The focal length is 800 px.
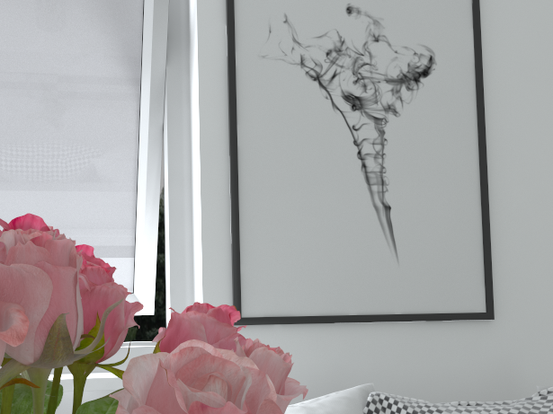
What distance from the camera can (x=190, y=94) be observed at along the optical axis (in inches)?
87.2

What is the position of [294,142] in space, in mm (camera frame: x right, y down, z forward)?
(46, -169, 2120)

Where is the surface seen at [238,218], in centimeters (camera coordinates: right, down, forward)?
(-10, 3, 204)

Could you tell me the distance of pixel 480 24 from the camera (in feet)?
7.57

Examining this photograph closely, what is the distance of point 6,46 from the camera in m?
2.11

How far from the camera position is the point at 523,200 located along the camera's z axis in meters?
2.28

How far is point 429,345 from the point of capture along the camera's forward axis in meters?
2.15

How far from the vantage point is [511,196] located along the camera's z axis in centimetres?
227

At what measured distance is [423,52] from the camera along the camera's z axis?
7.40ft

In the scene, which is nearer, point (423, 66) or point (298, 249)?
point (298, 249)

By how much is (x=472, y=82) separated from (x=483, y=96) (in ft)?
0.16

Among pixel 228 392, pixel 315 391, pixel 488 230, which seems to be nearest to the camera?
pixel 228 392

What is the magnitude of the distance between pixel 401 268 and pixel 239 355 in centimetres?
179

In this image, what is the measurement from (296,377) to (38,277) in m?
1.76

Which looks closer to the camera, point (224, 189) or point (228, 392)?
point (228, 392)

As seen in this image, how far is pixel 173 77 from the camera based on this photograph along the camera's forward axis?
221 cm

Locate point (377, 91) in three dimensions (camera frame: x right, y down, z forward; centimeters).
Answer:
(27, -31, 220)

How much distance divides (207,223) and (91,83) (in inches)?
21.1

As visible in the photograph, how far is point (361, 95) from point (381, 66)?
0.34 feet

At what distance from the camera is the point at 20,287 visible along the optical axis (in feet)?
1.09

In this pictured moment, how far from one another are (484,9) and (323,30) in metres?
0.49

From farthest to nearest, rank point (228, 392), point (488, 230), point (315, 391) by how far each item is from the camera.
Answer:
1. point (488, 230)
2. point (315, 391)
3. point (228, 392)

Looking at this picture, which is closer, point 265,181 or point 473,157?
point 265,181
